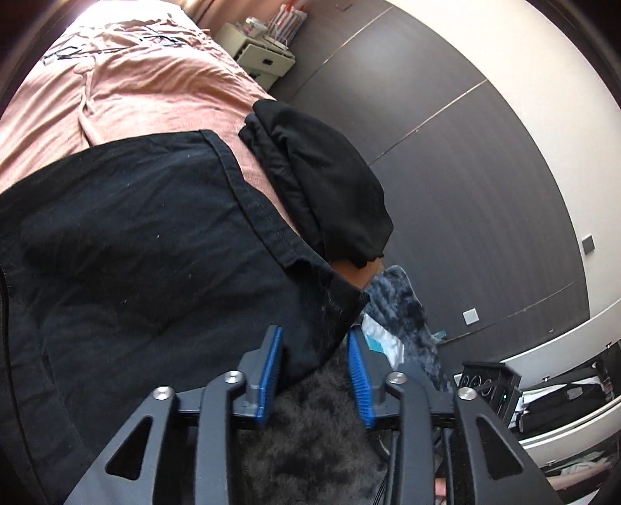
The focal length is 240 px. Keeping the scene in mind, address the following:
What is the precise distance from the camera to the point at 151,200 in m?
0.168

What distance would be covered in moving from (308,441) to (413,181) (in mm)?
1205

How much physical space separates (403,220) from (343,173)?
915 millimetres

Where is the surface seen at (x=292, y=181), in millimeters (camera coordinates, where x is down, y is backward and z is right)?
(-127, -331, -28)

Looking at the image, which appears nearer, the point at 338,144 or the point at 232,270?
the point at 232,270

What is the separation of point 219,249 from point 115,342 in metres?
0.112

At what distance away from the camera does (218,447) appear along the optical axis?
46 millimetres

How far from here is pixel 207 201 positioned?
0.193 meters

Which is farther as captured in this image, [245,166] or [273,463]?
[273,463]

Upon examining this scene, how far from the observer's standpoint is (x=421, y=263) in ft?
3.983

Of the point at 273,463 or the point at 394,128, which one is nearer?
the point at 273,463

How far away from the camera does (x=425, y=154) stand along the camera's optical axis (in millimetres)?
984

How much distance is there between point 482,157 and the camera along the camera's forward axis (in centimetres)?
83.1

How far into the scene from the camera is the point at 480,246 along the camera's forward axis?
3.260 ft

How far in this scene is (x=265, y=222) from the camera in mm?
200

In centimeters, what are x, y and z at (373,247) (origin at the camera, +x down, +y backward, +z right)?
(-3.9, -40.9, 10.7)

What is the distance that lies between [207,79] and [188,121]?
14.8 centimetres

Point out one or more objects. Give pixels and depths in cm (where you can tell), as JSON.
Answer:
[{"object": "folded black garment", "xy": [322, 179], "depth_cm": 34.5}, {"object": "pink-covered bed", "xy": [155, 89]}, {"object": "nightstand", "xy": [259, 51]}, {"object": "dark panelled wall", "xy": [446, 155], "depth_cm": 93.0}]
